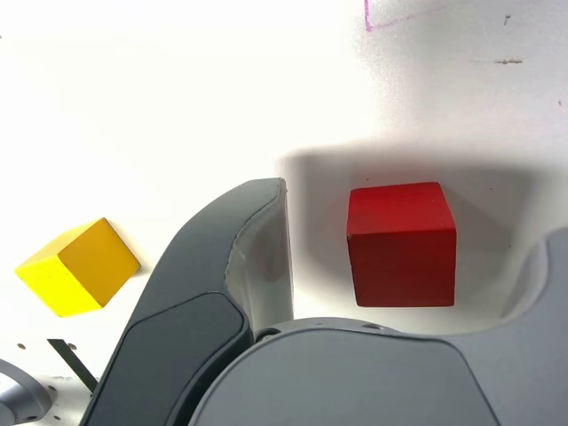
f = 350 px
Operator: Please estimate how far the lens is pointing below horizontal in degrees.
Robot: 56
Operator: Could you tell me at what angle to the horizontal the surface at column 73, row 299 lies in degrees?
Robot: 1
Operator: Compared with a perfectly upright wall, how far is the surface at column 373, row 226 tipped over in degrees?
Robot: 0
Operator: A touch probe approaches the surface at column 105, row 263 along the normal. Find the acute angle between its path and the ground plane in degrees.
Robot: 0
